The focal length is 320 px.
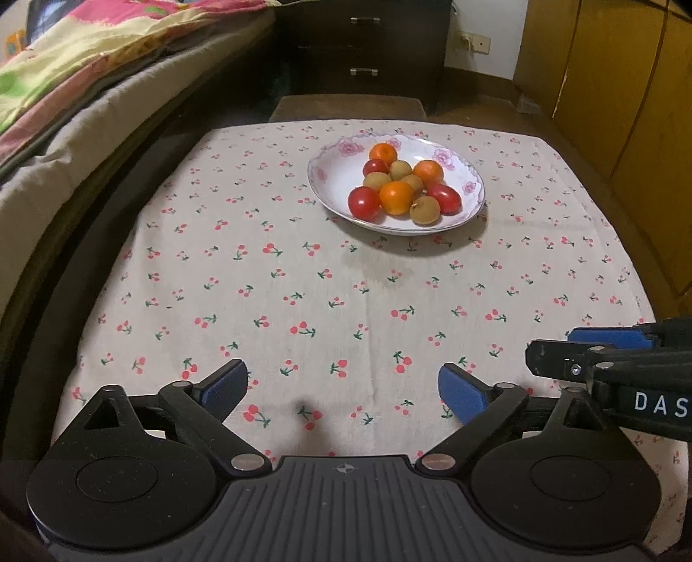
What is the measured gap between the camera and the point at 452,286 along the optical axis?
0.272 meters

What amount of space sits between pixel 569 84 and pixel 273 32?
3.370 ft

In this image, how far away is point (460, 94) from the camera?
1230mm

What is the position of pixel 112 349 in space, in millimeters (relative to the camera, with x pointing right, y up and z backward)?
(-200, -50, -223)

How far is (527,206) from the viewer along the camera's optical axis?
0.340 m

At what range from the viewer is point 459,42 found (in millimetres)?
1069

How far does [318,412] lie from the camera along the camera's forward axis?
208 millimetres

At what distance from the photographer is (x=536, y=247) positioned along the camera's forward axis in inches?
11.83

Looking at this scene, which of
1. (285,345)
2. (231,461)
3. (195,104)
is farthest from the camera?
(195,104)

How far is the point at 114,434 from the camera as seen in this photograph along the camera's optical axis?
0.194 feet

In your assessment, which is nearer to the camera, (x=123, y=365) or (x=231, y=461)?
(x=231, y=461)

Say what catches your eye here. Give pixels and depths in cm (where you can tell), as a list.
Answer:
- wooden cabinet (626,108)
- dark drawer chest (363,47): 85.3 cm

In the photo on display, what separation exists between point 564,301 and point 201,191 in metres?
0.413

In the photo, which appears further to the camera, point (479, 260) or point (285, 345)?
point (479, 260)

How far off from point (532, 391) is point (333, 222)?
23.5 centimetres

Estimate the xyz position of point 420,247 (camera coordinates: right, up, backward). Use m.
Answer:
(0.071, 0.042, -0.296)

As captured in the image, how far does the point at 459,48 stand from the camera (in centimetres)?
109.6

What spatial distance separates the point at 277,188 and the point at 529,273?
0.935ft
